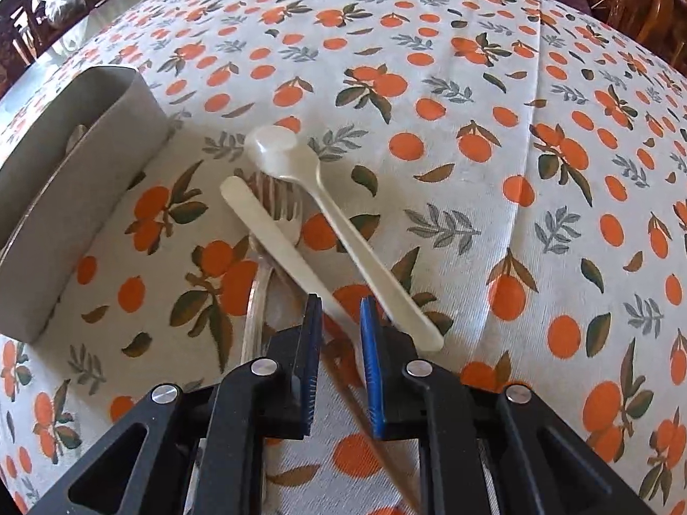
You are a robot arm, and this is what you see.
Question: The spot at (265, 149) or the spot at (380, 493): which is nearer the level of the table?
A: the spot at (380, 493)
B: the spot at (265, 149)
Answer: A: the spot at (380, 493)

